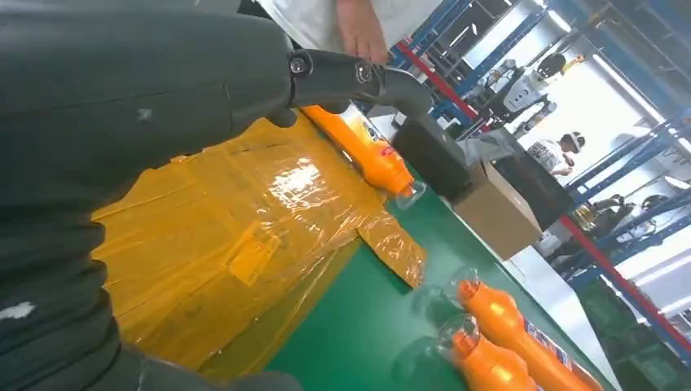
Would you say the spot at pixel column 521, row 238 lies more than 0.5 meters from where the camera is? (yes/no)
Yes

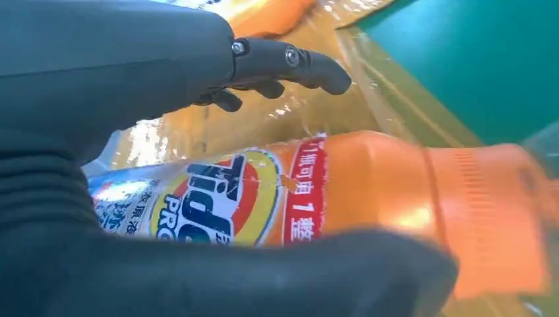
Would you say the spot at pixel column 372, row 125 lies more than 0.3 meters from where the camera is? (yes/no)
No

